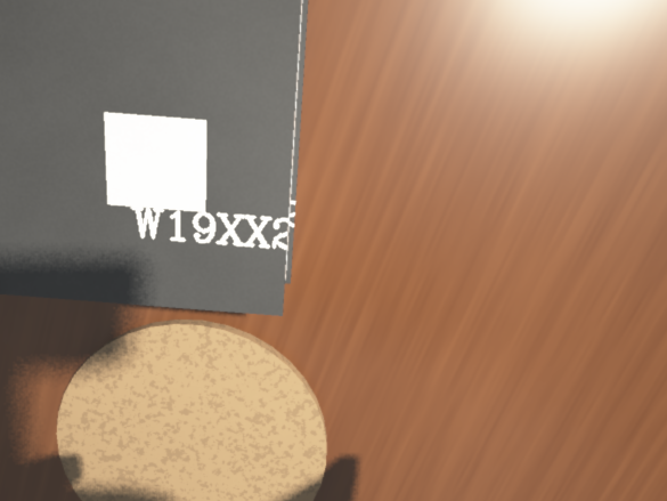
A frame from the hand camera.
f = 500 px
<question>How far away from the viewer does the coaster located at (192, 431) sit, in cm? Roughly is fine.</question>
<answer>17 centimeters</answer>
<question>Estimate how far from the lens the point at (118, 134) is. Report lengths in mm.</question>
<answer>119 millimeters</answer>
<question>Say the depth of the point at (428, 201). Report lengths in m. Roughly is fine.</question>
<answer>0.15 meters</answer>
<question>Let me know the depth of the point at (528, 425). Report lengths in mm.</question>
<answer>171 millimeters</answer>
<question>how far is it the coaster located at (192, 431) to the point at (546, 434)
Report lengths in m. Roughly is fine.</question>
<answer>0.12 meters</answer>
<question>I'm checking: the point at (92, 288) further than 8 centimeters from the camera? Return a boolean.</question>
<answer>true</answer>
